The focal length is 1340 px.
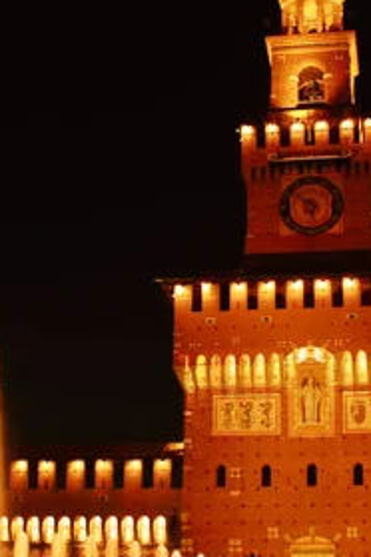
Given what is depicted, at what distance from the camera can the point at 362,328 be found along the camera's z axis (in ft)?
126

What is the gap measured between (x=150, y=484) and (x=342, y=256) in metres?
9.06

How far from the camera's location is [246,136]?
4303 centimetres

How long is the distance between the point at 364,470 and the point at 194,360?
5.85 meters

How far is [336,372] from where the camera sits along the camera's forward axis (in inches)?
1511

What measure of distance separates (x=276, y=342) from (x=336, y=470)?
4.06 m

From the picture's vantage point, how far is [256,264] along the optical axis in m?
41.2

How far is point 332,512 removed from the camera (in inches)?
1480

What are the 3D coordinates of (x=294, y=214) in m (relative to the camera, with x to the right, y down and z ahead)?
(3.42, -2.00, 42.21)

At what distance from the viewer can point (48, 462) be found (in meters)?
40.4

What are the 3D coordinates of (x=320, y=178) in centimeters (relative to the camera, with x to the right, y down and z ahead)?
(426, -315, 4252)

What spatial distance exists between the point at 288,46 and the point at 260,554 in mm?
17204

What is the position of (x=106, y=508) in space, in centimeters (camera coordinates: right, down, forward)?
(-234, 681, 3936)

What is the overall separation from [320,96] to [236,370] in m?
10.7

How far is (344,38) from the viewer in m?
44.6

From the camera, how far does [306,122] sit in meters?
43.2

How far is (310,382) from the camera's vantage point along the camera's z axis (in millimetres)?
38504

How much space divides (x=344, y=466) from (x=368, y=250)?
7.04 meters
